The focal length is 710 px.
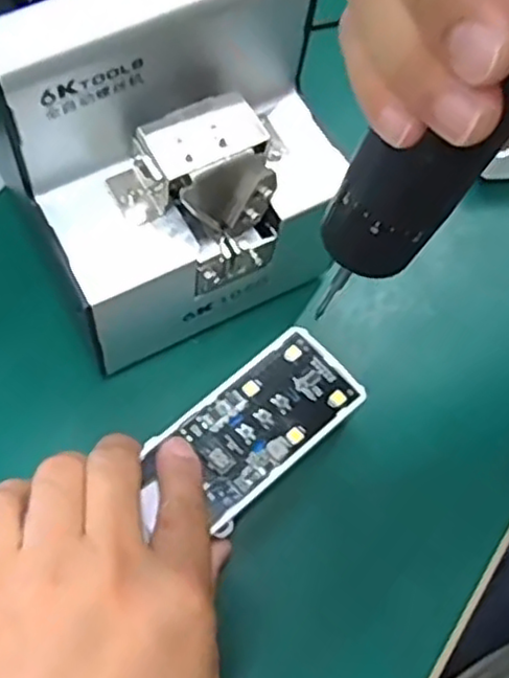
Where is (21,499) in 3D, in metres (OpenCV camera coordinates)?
(-0.081, 0.056, 0.242)

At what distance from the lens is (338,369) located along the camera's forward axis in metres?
0.32

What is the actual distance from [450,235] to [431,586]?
17.1cm

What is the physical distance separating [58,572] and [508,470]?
0.667 ft

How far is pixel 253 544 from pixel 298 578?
0.02m

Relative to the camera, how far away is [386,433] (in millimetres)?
332

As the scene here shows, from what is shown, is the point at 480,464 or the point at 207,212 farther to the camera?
the point at 480,464

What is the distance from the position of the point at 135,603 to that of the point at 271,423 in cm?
11.1

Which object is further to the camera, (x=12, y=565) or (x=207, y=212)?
(x=207, y=212)

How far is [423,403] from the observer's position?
0.34m

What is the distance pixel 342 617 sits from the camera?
303 millimetres

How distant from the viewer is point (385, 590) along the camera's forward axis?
30.7cm

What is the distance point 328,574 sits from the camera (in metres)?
0.31

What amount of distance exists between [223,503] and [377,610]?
0.08 m

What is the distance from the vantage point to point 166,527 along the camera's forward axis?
0.821 ft

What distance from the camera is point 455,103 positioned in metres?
0.17

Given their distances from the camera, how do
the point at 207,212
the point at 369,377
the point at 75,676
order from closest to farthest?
the point at 75,676 < the point at 207,212 < the point at 369,377

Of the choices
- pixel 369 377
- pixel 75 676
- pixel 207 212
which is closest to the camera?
pixel 75 676

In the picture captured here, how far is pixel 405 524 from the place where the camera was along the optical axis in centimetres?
31.6

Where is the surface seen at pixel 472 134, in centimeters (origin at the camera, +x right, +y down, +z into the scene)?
(5.0, -4.8, 17.1)

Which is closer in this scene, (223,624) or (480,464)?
(223,624)

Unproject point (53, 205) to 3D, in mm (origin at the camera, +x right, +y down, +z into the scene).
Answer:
(-79, -53, 272)

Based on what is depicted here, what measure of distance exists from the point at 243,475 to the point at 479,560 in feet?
0.35
